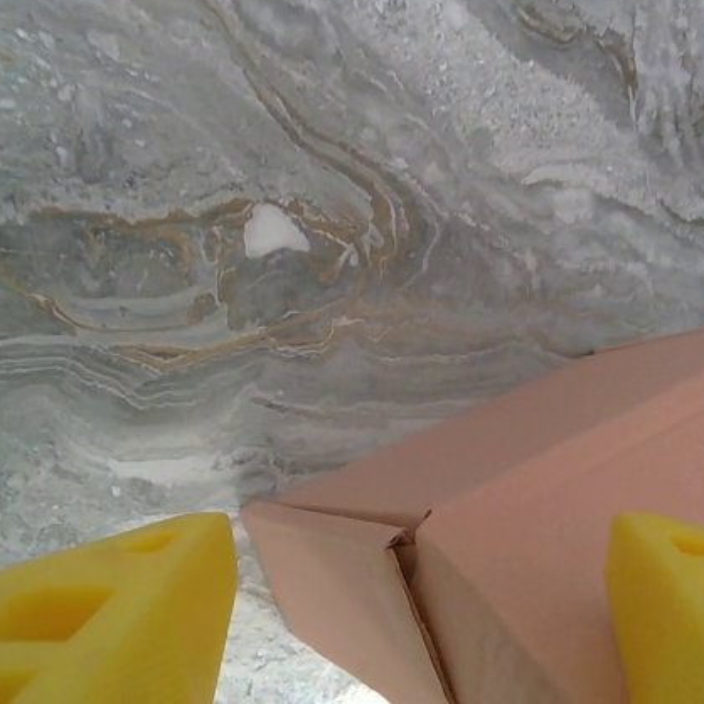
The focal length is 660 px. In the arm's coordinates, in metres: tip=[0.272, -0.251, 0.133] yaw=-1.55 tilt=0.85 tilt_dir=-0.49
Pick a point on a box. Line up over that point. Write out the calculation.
Box: at (438, 565)
Going straight down, the gripper lands at: (343, 536)
Offset right in the picture ≈ 0.009 m
Offset up in the picture ≈ -0.003 m
Picture right, in the arm's axes = (cos(yaw), sin(yaw)) = (cos(-1.55), sin(-1.55)) = (0.021, -1.000)
Picture up, in the arm's axes = (-sin(yaw), cos(yaw)) = (1.000, 0.021)
Move = offset right × picture right + offset up × picture up = 0.009 × (0.021, -1.000) + (-0.003) × (1.000, 0.021) = (-0.003, -0.009) m
Target = tip + move = (0.272, -0.251) + (-0.003, -0.009) = (0.269, -0.260) m
Length of the move = √((-0.003)² + (-0.009)²) = 0.009 m
Lined up before moving (within 0.02 m)? 0.009 < 0.02, so yes
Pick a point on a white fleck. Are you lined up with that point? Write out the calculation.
White fleck: at (273, 231)
Going straight down, the gripper lands at: (343, 536)
Offset right in the picture ≈ 0.008 m, after correcting for the viewing angle (in raw pixels, the point is left of the landing spot)
Offset up in the picture ≈ 0.088 m
Picture right, in the arm's axes = (cos(yaw), sin(yaw)) = (cos(-1.55), sin(-1.55)) = (0.021, -1.000)
Picture up, in the arm's axes = (-sin(yaw), cos(yaw)) = (1.000, 0.021)
Move = offset right × picture right + offset up × picture up = 0.008 × (0.021, -1.000) + 0.088 × (1.000, 0.021) = (0.088, -0.006) m
Target = tip + move = (0.272, -0.251) + (0.088, -0.006) = (0.360, -0.257) m
Length of the move = √(0.088² + (-0.006)²) = 0.088 m
Lined up (within 0.02 m)? 0.088 ≥ 0.02, so no
